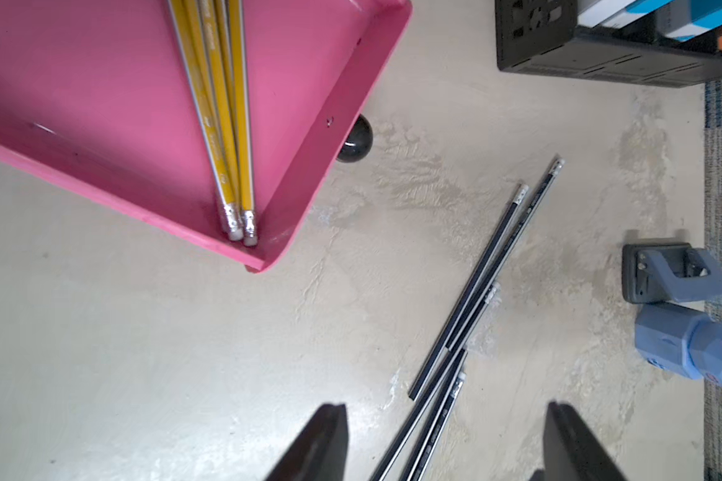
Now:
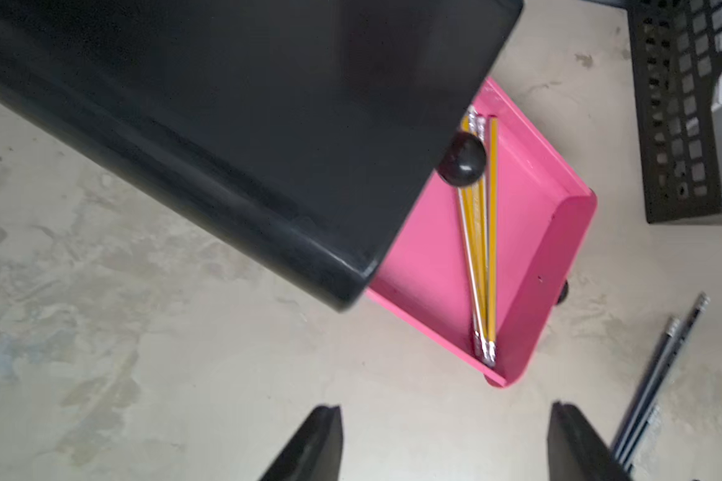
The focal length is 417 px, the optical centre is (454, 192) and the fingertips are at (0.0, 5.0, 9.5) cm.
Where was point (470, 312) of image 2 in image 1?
[209, 171]
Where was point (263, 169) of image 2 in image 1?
out of view
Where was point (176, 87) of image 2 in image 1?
out of view
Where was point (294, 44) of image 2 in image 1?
out of view
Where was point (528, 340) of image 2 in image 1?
[300, 206]
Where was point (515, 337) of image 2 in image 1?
[289, 205]
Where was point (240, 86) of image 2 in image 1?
out of view
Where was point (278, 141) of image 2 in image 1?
out of view
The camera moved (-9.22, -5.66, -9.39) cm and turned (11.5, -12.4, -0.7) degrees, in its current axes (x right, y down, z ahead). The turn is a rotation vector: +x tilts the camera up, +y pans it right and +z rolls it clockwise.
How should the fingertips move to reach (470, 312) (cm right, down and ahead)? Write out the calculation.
Same point in image 1: (209, 171)
Lens distortion: small
Without the rotation = (209, 171) rotated by (-11.5, 12.4, 0.7) degrees = (317, 251)
Shift in x = 317 - 470 = -153 px
Pixels from centre = 317 - 454 = -137 px
Depth = (focal length × move right - pixels from centre × move ahead) / shift = (417 × (-9.22) - (-137) × (-9.39)) / (-153) = (-3844.74 - 1286.43) / (-153) = -5131.17 / (-153) = 33.5 cm
Right of the camera ≈ 1.3 cm
Down from the camera ≈ 9.0 cm
Offset = (right, down, depth) - fingertips = (1.3, 9.0, 33.5) - (0.0, 5.0, 9.5) = (1.3, 4.0, 24.0) cm
Between the fingers? no
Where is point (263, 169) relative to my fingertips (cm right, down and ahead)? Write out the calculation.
Same point in image 1: out of view, so can't triangulate
Depth ≈ 17.3 cm
Right of the camera = (x - centre x) × depth / focal length = (263 - 454) × 17.3 / 417 = -7.9 cm
Down from the camera = (y - centre y) × depth / focal length = (169 - 192) × 17.3 / 417 = -1.0 cm
Offset = (right, down, depth) - fingertips = (-7.9, -1.0, 17.3) - (0.0, 5.0, 9.5) = (-7.9, -6.0, 7.8) cm
Between the fingers? no
